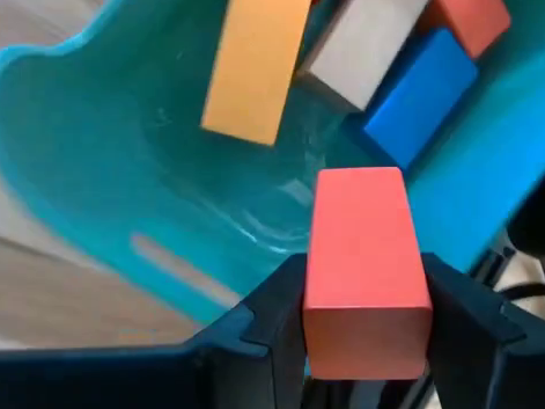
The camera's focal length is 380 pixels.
Splitting the image with a vertical line between the blue block at (434, 74) and the orange bar at (265, 17), is the blue block at (434, 74) in the left or right part?
a. right b. left

a.

If a loop walks image rows from top to bottom, which of the red block at (367, 309) or the blue block at (434, 74) does it hit first?
a. the red block b. the blue block

b.

Is it accurate to tell a viewer of this photo that the red block at (367, 309) sits on the left side of the orange bar at (265, 17)?
a. no b. yes

a.

To push the blue block at (434, 74) off the farther of the photo's left and right edges, which side of it do I poke, right or left?
a. right b. left

a.

